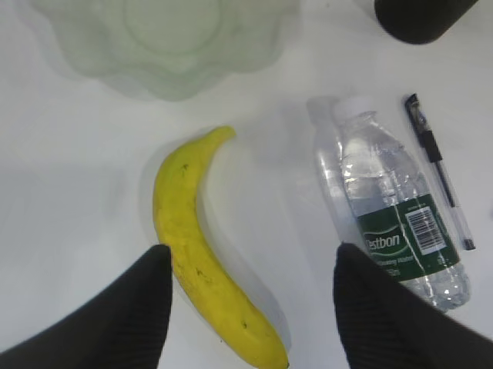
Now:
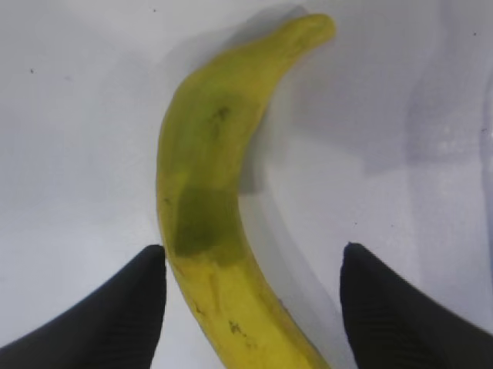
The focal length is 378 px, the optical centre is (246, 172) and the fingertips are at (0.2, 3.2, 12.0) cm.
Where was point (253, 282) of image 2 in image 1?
[207, 249]
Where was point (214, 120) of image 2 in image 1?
[181, 169]
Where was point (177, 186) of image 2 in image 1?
[165, 200]
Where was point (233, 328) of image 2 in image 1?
[198, 272]
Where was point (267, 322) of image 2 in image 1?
[217, 270]
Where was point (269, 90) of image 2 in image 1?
[206, 157]
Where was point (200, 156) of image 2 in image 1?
[176, 186]
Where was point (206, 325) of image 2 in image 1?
[183, 274]
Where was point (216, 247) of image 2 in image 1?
[186, 230]
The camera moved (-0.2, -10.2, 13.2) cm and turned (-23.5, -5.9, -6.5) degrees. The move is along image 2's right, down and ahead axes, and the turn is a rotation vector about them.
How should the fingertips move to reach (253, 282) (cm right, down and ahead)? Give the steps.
In image 1: (207, 249)
Lens distortion: small
Without the rotation = (207, 249) rotated by (23.5, 5.9, 6.5) degrees = (247, 89)
Shift in y = 89 − 282 = -193 px
Pixels from centre = 89 − 172 = -83 px
Depth = (focal length × move down − pixels from centre × move ahead) ÷ shift = (378 × (-10.2) − (-83) × 13.2) ÷ (-193) = (-3855.6 − (-1095.6)) ÷ (-193) = -2760 ÷ (-193) = 14.3 cm
Right of the camera = (x − centre x) × depth ÷ focal length = (253 − 246) × 14.3 ÷ 378 = 0.3 cm
Down from the camera = (y − centre y) × depth ÷ focal length = (282 − 172) × 14.3 ÷ 378 = 4.2 cm
Offset = (right, down, depth) − fingertips = (0.3, 4.2, 14.3) − (0.2, 3.2, 12.0) = (0.1, 1.0, 2.3) cm
If I closed now, would that point be between the fingertips? no
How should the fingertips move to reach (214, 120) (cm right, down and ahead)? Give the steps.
In image 1: (181, 169)
Lens distortion: small
Without the rotation = (181, 169) rotated by (23.5, 5.9, 6.5) degrees = (227, -1)
Shift in y = -1 − 120 = -121 px
Pixels from centre = -1 − 172 = -173 px
Depth = (focal length × move down − pixels from centre × move ahead) ÷ shift = (378 × (-10.2) − (-173) × 13.2) ÷ (-121) = (-3855.6 − (-2283.6)) ÷ (-121) = -1572 ÷ (-121) = 13.0 cm
Right of the camera = (x − centre x) × depth ÷ focal length = (214 − 246) × 13.0 ÷ 378 = -1.1 cm
Down from the camera = (y − centre y) × depth ÷ focal length = (120 − 172) × 13.0 ÷ 378 = -1.8 cm
Offset = (right, down, depth) − fingertips = (-1.1, -1.8, 13.0) − (0.2, 3.2, 12.0) = (-1.3, -5.0, 1.0) cm
If I closed now, would that point be between the fingertips? no
